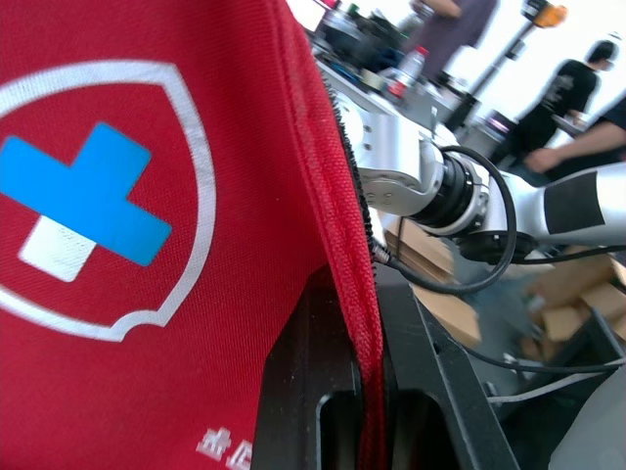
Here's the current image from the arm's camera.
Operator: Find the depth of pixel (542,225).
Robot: 0.320 m.
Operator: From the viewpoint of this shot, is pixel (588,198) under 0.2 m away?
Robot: nope
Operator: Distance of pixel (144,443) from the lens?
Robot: Depth: 0.136 m.
